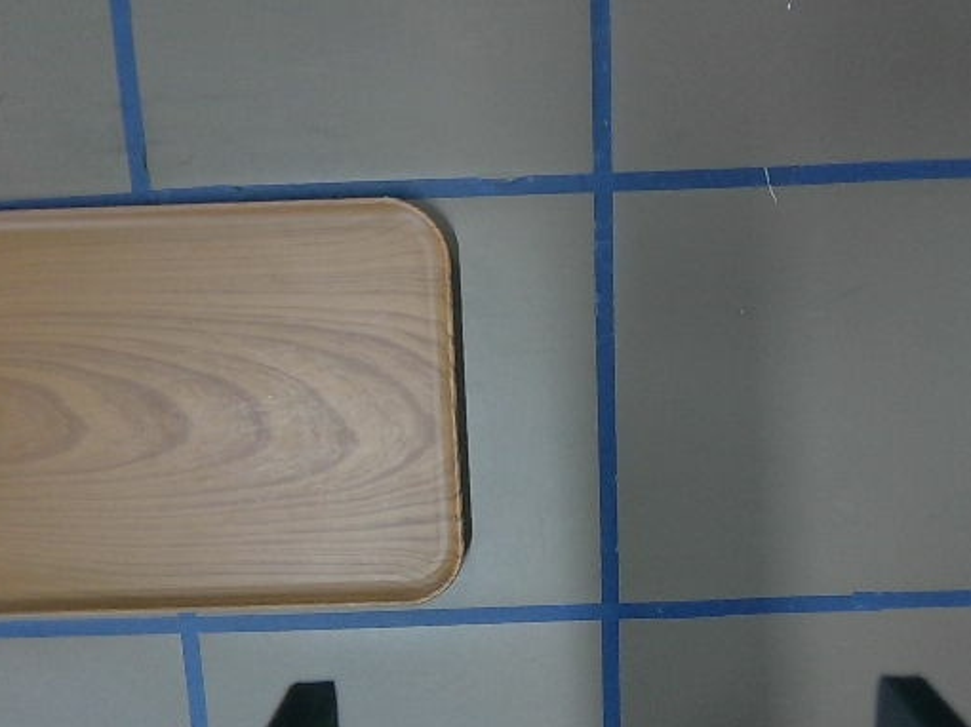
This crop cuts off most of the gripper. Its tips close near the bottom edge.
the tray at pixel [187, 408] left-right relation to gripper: Left
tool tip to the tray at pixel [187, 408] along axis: 32.3 centimeters
